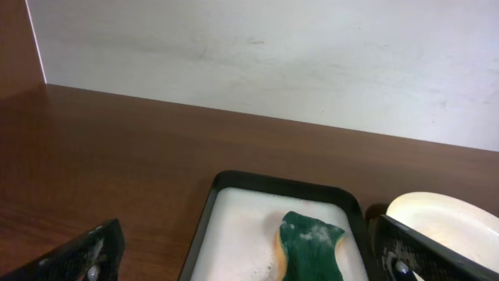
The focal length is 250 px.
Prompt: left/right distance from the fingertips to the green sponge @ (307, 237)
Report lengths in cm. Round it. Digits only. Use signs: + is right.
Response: 6

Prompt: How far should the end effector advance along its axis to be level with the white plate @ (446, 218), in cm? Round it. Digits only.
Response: 19

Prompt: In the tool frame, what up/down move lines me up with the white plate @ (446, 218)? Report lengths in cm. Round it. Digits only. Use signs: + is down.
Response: 17

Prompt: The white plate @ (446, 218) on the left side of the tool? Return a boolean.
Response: false

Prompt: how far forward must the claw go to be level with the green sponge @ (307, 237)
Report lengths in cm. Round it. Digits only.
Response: 12

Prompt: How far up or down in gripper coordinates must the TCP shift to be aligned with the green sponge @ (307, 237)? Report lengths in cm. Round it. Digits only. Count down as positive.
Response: 14

